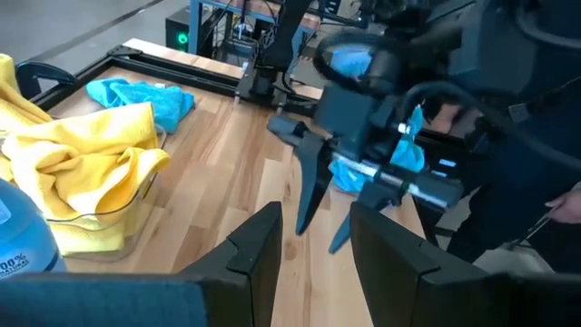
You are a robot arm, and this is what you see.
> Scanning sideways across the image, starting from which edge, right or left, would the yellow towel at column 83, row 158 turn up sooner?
left
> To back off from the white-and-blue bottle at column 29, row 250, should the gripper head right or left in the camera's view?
right
